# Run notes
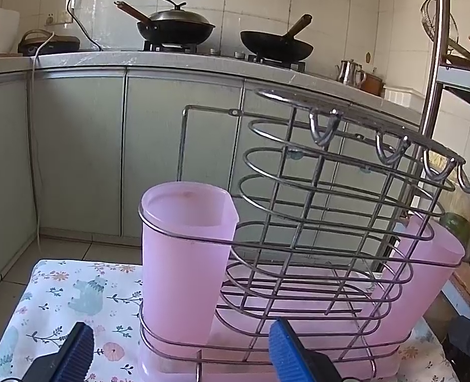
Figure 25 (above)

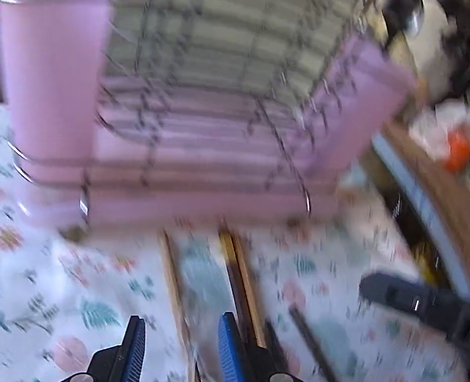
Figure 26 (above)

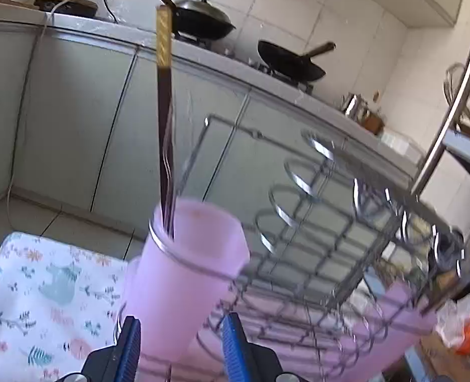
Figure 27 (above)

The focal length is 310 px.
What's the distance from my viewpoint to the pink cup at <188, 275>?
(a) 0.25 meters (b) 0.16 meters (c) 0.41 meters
b
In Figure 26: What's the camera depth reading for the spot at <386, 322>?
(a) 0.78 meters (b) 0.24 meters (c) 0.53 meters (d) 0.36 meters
b
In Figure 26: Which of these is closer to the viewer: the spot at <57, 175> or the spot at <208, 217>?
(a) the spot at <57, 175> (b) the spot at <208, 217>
a
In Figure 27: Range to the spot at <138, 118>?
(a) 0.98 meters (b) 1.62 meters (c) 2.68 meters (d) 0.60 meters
a
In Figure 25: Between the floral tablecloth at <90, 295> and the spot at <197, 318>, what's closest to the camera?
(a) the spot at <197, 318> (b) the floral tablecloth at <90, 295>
a
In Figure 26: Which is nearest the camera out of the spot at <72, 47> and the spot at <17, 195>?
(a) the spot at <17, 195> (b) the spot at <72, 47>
b
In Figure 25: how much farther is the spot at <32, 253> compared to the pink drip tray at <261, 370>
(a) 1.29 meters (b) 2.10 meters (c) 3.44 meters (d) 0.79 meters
d
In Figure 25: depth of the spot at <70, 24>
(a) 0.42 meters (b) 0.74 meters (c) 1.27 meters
c
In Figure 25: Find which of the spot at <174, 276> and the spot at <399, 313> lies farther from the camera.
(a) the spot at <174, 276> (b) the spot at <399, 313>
b
